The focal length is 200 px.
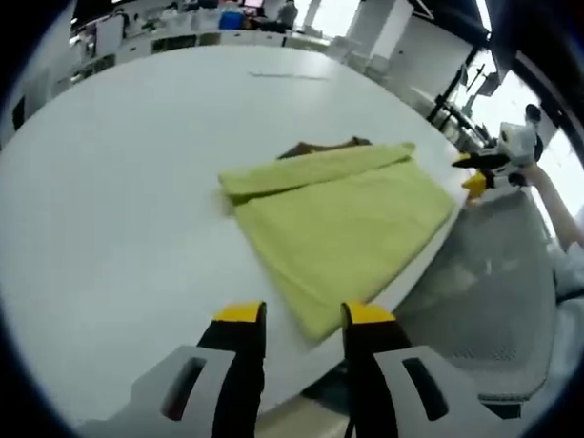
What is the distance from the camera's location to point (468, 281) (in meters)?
0.216

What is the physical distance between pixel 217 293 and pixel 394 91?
5569 mm

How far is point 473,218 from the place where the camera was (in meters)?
0.329

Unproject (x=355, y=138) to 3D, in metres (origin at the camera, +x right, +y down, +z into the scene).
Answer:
(0.114, -0.146, 0.332)

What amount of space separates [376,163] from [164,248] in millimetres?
313

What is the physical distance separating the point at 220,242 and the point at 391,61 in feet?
18.667

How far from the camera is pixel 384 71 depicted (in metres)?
2.833

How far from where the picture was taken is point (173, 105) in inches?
11.12

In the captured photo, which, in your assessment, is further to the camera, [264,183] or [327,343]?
[264,183]

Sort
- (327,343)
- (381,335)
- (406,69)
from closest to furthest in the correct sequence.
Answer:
1. (381,335)
2. (327,343)
3. (406,69)

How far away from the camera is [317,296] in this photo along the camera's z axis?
0.515ft

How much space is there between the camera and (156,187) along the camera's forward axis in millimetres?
183

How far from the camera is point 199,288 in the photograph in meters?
0.143

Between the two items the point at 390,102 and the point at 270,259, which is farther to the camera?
the point at 390,102

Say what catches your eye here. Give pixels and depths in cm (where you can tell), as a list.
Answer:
- yellow-green garment [341, 218]: 21.3 cm
- brown template [327, 147]
- white table [112, 213]
- grey mesh chair [484, 299]
- thin strip [289, 75]: 49.6 cm

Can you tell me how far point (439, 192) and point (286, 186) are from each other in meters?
0.306

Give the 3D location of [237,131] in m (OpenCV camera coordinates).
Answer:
(-0.080, -0.126, 0.268)

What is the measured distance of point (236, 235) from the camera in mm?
178
